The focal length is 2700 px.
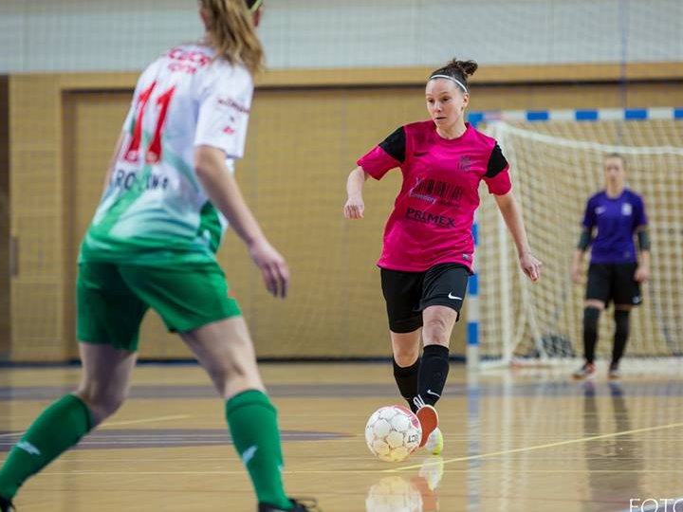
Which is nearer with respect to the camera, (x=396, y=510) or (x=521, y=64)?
(x=396, y=510)

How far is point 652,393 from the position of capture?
2185 cm

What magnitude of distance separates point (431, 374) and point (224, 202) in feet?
17.8

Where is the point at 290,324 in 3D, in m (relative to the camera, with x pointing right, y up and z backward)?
(-0.68, -0.92, -36.22)

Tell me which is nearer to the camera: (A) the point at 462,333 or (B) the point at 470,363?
(B) the point at 470,363

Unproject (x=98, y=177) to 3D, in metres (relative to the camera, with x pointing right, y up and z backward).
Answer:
(-3.35, 1.08, -37.10)

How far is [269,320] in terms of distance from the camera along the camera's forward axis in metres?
36.3

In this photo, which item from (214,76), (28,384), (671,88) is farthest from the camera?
(671,88)

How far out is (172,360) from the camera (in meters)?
37.0

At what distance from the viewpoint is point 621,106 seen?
3518 cm

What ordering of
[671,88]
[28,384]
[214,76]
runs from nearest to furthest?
[214,76] → [28,384] → [671,88]

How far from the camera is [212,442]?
48.3 feet

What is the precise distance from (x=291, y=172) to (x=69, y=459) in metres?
23.2

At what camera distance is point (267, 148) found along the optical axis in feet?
119

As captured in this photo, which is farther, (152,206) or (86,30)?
(86,30)

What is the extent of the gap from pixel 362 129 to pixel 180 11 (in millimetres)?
2988

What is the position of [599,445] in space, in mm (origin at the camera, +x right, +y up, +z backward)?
(1291, -949, -13520)

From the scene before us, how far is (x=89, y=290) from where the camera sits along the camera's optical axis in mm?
8151

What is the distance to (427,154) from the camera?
13.9m

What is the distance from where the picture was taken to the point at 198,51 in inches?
319

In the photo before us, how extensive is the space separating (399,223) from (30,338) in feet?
76.5

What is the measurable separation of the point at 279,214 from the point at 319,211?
0.54 m

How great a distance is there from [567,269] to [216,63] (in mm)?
26247
